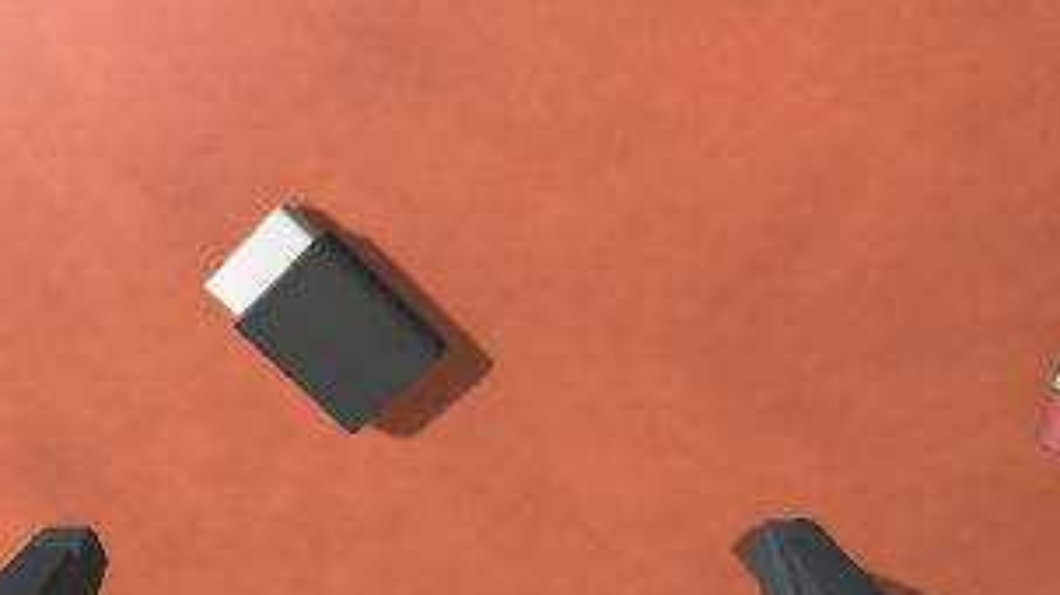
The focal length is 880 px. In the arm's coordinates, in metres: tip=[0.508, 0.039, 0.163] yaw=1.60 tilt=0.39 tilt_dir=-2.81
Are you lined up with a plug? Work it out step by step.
Plug: at (327, 316)
Spot straight below the gripper: (473, 330)
Gap right in the picture ≈ -0.035 m
Gap up in the picture ≈ 0.006 m
Picture right, in the arm's axes = (cos(yaw), sin(yaw)) = (cos(1.60), sin(1.60)) = (-0.029, 1.000)
Picture up, in the arm's axes = (-sin(yaw), cos(yaw)) = (-1.000, -0.029)
Move = gap right × picture right + gap up × picture up = -0.035 × (-0.029, 1.000) + 0.006 × (-1.000, -0.029) = (-0.005, -0.035) m
Goal = tip + move = (0.508, 0.039) + (-0.005, -0.035) = (0.503, 0.004) m
Length of the move = √((-0.005)² + (-0.035)²) = 0.035 m
Lined up (within 0.02 m)? 0.035 ≥ 0.02, so no
